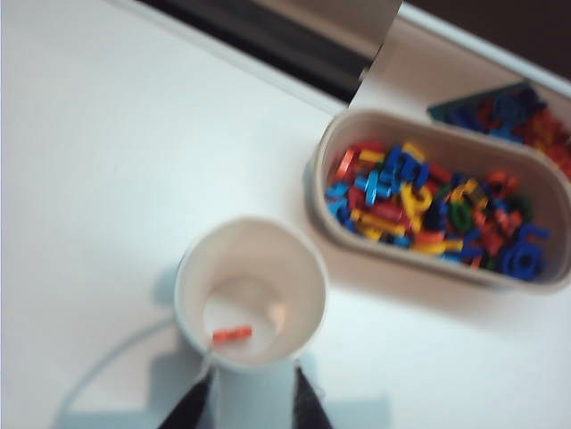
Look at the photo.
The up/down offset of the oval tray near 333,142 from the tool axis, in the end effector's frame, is 2.9 centimeters down.
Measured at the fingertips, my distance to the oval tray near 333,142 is 22.3 centimeters.
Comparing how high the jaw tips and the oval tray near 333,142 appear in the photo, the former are lower.
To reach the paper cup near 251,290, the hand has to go left.
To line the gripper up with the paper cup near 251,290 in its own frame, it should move 2.0 centimeters left and 10.3 centimeters down.
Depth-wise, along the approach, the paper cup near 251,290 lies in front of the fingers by 14.1 centimeters.
